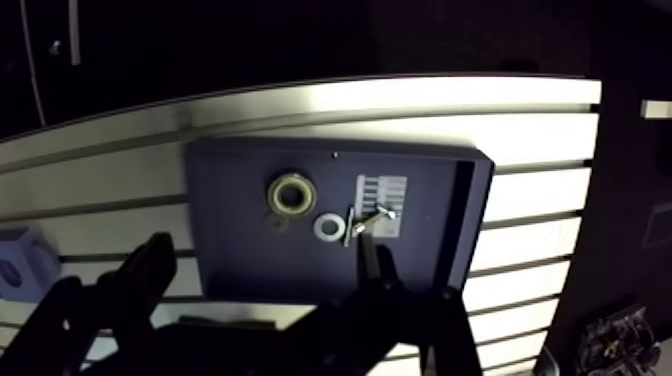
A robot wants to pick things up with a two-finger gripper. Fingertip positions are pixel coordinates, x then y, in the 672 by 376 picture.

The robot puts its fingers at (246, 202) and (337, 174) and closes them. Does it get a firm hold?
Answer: Yes

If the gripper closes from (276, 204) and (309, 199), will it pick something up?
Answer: No

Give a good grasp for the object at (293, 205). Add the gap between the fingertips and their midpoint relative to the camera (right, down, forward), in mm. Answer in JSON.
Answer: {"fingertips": [[254, 187], [329, 197]], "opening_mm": 55, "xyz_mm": [-28, -4, 273]}

